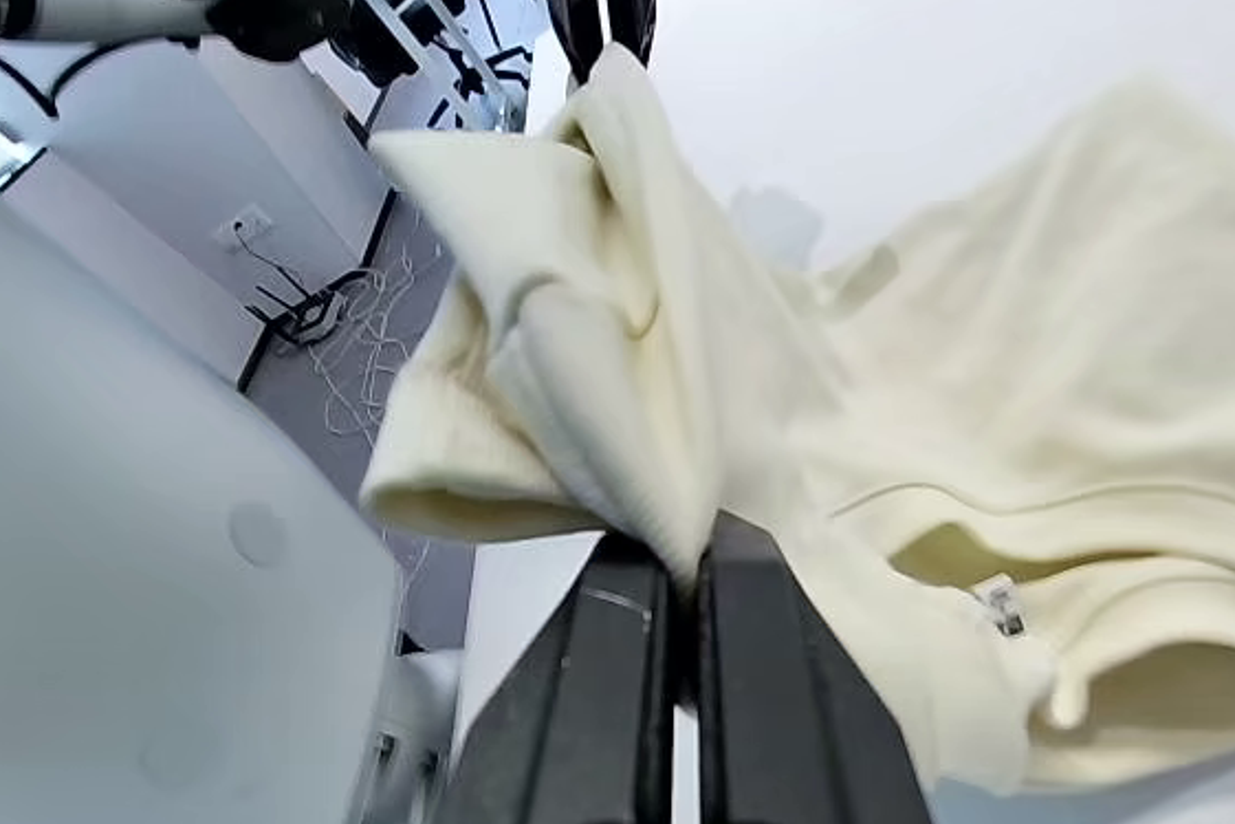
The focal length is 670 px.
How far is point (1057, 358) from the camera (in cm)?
20.5
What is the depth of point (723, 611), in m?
0.068
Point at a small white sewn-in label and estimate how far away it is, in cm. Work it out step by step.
Pixel: (993, 591)
Edge pixels: (988, 578), (1016, 633)
Apparent size = sqrt((1016 - 988)^2 + (633 - 578)^2) = 62 px
True size ≈ 1.5 cm
Depth = focal length * true size / apparent size = 670 * 1.5 / 62 = 16.2 cm
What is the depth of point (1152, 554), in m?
0.164
